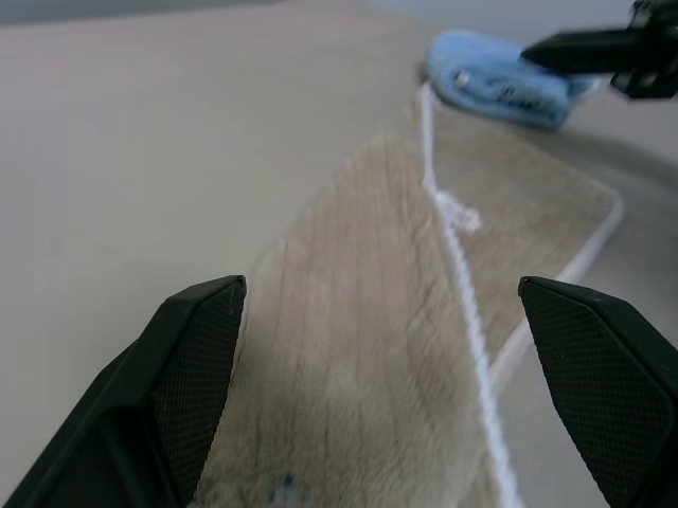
- What's farther from the viewpoint: the spot at x=654, y=385 or the towel seen at x=350, y=402? Answer in a sentence.
- Comparing the spot at x=654, y=385 with the towel seen at x=350, y=402, the object at greater depth is the towel seen at x=350, y=402.
